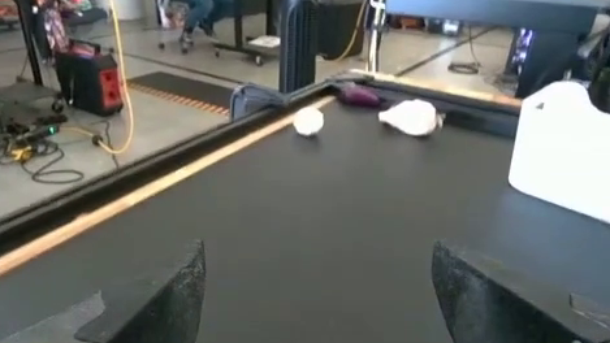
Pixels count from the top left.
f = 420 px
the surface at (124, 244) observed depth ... 316 mm.
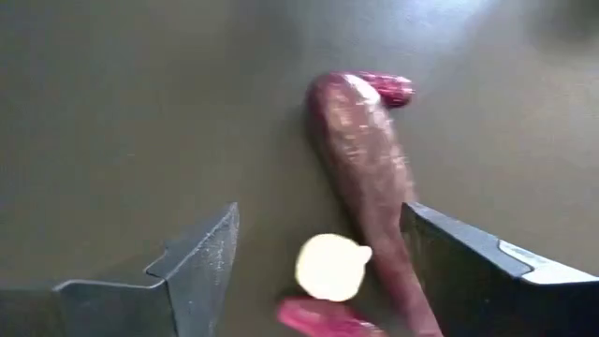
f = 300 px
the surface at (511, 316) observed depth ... 62 mm.
